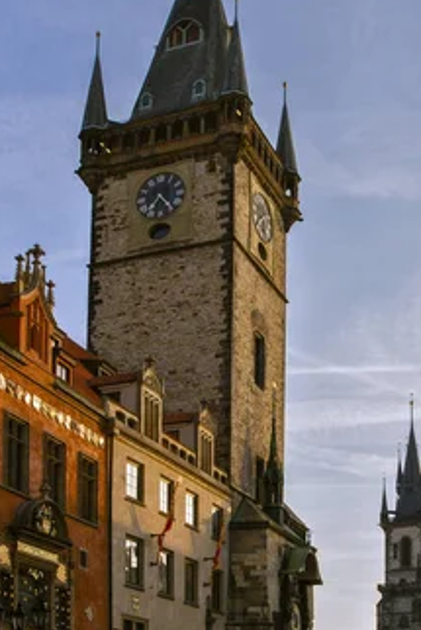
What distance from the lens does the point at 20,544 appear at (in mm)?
34232

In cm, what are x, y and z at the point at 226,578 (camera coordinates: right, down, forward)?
(60, 1031, 5119)

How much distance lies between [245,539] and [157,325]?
9783 mm

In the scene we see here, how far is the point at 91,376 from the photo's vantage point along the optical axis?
45642mm

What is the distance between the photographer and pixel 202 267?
55.1 metres

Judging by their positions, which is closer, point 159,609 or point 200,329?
point 159,609

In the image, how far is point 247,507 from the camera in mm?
52759

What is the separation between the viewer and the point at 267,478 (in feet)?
183

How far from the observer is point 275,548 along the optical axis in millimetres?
52510

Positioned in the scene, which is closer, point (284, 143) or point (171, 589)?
point (171, 589)

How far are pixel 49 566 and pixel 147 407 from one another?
406 inches

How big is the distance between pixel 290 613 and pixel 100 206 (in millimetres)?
19607

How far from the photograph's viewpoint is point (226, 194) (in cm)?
5564

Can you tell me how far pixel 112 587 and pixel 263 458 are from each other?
1731cm

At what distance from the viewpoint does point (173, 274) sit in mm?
55675

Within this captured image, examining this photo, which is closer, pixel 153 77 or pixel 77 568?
pixel 77 568

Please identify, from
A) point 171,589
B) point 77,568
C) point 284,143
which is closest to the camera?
point 77,568

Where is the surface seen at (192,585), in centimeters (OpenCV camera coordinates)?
(-66, 993, 4789)

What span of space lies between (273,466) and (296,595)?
5.60m

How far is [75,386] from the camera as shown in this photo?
42092 millimetres

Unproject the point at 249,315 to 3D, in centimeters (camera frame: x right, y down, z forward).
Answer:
(166, 4, 5613)

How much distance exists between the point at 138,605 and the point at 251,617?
9.55 meters

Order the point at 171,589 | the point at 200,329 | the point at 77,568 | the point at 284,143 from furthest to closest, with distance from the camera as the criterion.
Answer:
the point at 284,143 → the point at 200,329 → the point at 171,589 → the point at 77,568
